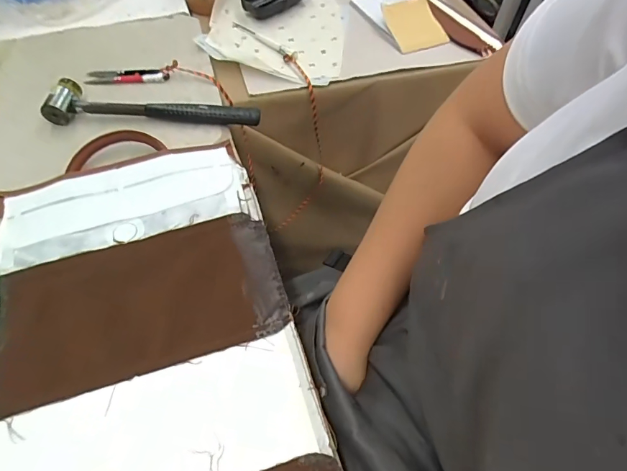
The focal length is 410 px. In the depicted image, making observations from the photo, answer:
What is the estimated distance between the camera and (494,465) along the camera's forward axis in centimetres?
16.3

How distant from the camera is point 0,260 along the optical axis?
364 mm

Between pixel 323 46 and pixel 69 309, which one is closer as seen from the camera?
pixel 69 309

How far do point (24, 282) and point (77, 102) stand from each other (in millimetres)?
229

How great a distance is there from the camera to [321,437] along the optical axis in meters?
0.288

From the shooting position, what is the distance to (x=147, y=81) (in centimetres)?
51.6

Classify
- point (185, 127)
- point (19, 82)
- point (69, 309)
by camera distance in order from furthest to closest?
point (19, 82) → point (185, 127) → point (69, 309)

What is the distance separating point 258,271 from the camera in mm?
351

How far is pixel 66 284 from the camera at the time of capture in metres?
0.351

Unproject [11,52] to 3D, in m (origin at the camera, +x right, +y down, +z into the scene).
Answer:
(-0.412, -0.249, 0.556)

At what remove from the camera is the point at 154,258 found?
0.366 metres

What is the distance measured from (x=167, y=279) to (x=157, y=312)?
0.030m

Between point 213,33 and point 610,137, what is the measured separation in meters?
0.546

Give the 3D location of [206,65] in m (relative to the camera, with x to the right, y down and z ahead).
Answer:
(-0.141, -0.223, 0.534)

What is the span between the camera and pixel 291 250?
2.791ft

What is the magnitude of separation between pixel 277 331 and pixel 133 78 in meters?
0.385

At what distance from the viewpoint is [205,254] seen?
36.4cm

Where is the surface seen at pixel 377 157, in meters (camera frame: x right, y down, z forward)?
(0.108, -0.132, 0.689)

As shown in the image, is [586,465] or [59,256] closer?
[586,465]

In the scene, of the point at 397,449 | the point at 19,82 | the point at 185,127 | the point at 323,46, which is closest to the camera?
the point at 397,449

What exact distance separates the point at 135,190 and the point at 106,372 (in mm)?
175
